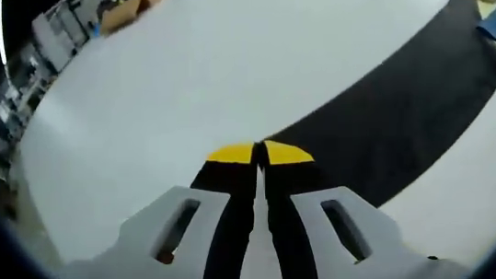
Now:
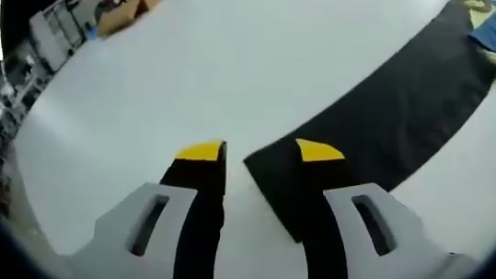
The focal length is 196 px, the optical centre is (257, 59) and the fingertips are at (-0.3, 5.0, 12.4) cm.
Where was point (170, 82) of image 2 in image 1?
[173, 78]
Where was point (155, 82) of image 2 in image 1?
[158, 79]
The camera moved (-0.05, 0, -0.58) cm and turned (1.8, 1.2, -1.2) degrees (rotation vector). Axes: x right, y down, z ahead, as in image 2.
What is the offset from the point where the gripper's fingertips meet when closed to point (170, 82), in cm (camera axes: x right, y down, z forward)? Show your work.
Same point in image 1: (173, 78)
Lens distortion: small
Without the rotation = (173, 78) rotated by (-1.8, -1.2, 1.2) degrees = (167, 83)
Parallax in x = 167 - 170 = -3 px, too small to triangulate
Depth by eye ≈ 29.5 cm
Right of the camera ≈ -14.2 cm
Down from the camera ≈ 3.7 cm
Offset = (right, down, depth) - fingertips = (-14.2, 3.7, 29.5) - (-0.3, 5.0, 12.4) = (-13.9, -1.3, 17.1) cm
Between the fingers? no
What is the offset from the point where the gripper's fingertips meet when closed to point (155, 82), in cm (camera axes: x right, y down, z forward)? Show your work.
Same point in image 1: (158, 79)
Lens distortion: too large to triangulate
Depth by eye ≈ 31.1 cm
Right of the camera ≈ -18.0 cm
Down from the camera ≈ 4.0 cm
Offset = (right, down, depth) - fingertips = (-18.0, 4.0, 31.1) - (-0.3, 5.0, 12.4) = (-17.7, -1.0, 18.7) cm
Between the fingers? no
